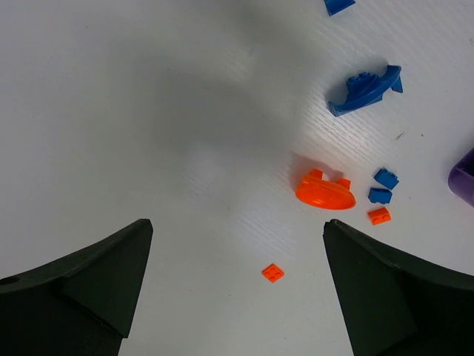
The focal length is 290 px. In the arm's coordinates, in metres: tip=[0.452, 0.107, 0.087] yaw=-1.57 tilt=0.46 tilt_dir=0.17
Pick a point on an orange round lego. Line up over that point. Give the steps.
Orange round lego: at (333, 196)
Where the gripper would land: (247, 160)
Offset right in the image ≈ 0.068 m
Offset up in the image ≈ -0.022 m
Image right, in the arm's axes = (cos(yaw), sin(yaw)) = (cos(-1.57), sin(-1.57)) = (0.001, -1.000)
Image up, in the arm's axes = (-sin(yaw), cos(yaw)) = (1.000, 0.001)
Move = offset right * image right + offset up * image up = 0.068 * (0.001, -1.000) + (-0.022) * (1.000, 0.001) = (-0.022, -0.068) m
New position = tip + move = (0.452, 0.107) + (-0.022, -0.068) = (0.430, 0.039) m
Distance to move = sqrt((-0.022)^2 + (-0.068)^2) = 0.071 m
Lined up already (within 0.02 m)? 0.071 >= 0.02, so no
